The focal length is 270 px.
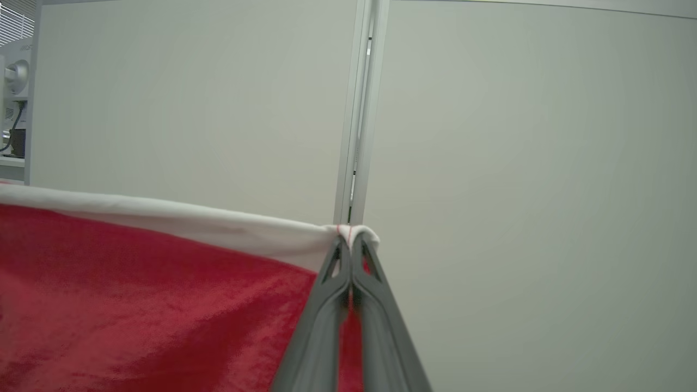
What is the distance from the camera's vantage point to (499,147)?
605 mm

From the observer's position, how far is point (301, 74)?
66.1cm

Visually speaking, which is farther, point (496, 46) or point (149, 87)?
point (149, 87)

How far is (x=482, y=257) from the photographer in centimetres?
62.3

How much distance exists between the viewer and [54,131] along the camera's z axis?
2.492ft

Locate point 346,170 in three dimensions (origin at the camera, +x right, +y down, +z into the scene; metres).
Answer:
(-0.004, -0.118, 0.659)

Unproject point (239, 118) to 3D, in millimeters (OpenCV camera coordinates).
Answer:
(-278, -256, 687)

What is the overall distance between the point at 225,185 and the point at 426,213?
0.513 meters

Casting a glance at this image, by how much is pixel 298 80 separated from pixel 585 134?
0.670 m

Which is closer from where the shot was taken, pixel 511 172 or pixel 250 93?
pixel 511 172

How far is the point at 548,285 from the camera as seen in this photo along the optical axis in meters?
0.604

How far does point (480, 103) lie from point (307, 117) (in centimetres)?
40.5

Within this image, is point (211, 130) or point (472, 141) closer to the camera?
point (472, 141)

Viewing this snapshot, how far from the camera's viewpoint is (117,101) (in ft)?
2.386

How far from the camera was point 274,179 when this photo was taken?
0.683m

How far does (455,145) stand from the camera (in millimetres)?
619

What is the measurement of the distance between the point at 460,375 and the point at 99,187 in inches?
42.46

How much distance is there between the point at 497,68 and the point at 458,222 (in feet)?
1.176

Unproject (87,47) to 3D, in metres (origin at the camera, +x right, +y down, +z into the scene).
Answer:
(-0.751, -0.493, 0.731)

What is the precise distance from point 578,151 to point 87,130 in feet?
4.164

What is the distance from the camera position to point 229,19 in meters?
0.677
